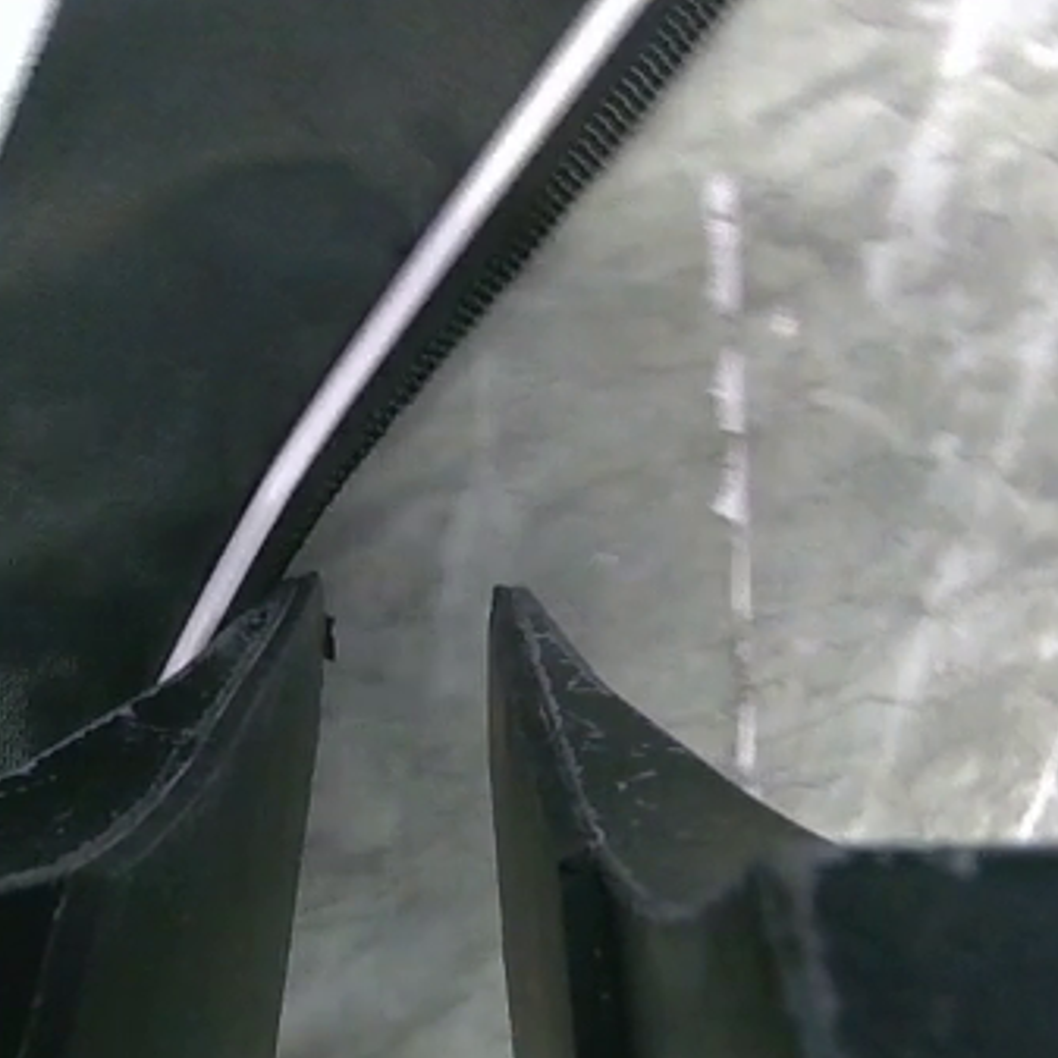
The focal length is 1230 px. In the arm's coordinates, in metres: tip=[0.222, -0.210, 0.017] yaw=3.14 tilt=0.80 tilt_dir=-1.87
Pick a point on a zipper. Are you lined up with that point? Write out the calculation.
Zipper: at (667, 32)
Where the gripper would land if lowered straight down: (388, 596)
Error right in the picture ≈ 0.034 m
Error up in the picture ≈ 0.071 m
Picture right, in the arm's axes = (cos(yaw), sin(yaw)) = (cos(3.14), sin(3.14)) = (-1.000, 0.002)
Picture up, in the arm's axes = (-sin(yaw), cos(yaw)) = (-0.002, -1.000)
Move = error right × picture right + error up × picture up = 0.034 × (-1.000, 0.002) + 0.071 × (-0.002, -1.000) = (-0.034, -0.071) m
Goal = tip + move = (0.222, -0.210) + (-0.034, -0.071) = (0.188, -0.281) m
Distance to move = √((-0.034)² + (-0.071)²) = 0.079 m
Lined up (within 0.02 m)? 0.079 ≥ 0.02, so no
